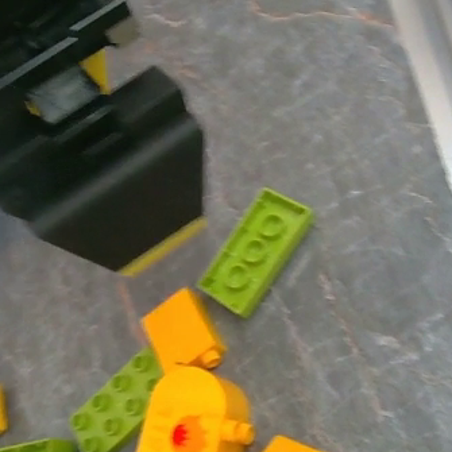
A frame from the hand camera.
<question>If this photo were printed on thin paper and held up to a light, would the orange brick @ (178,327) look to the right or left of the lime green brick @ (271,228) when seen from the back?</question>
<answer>right</answer>
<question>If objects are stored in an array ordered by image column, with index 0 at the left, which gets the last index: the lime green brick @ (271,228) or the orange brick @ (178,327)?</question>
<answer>the lime green brick</answer>
